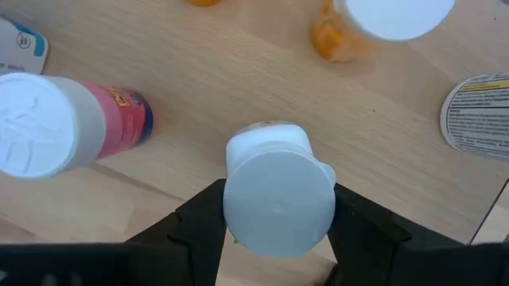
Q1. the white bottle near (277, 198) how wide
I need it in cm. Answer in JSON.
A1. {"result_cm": 3.7}

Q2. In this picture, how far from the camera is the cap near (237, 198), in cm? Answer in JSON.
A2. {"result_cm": 8.7}

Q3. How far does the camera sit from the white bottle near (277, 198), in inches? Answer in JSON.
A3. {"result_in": 3.4}

